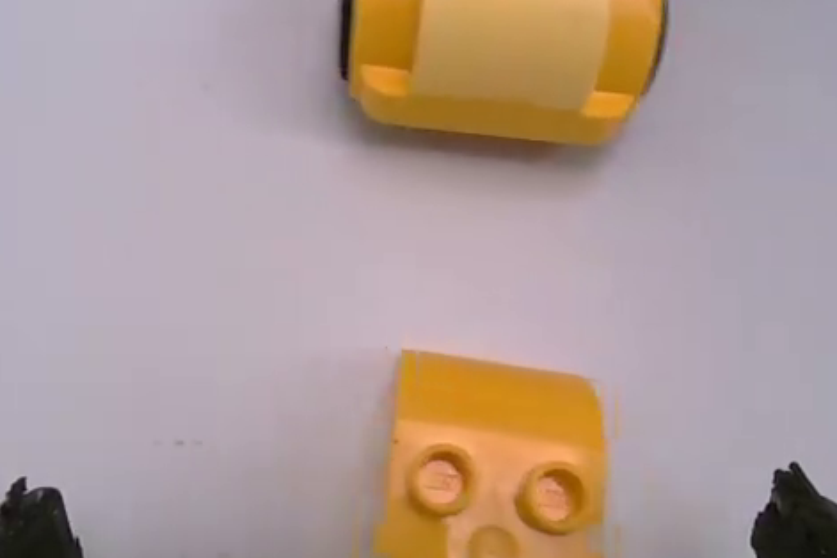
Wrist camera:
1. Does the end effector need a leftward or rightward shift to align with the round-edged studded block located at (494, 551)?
My answer: right.
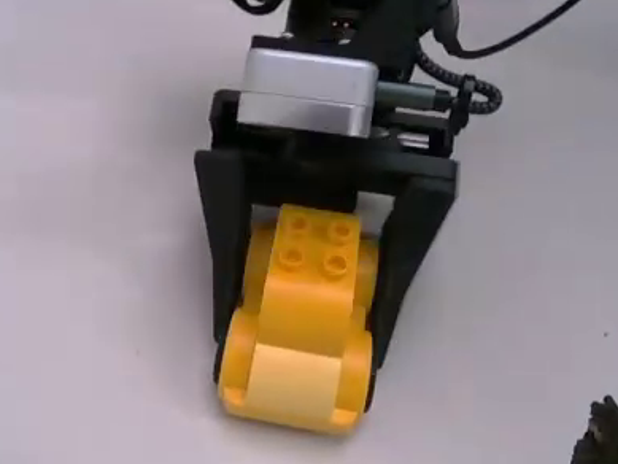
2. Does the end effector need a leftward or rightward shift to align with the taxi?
My answer: right.
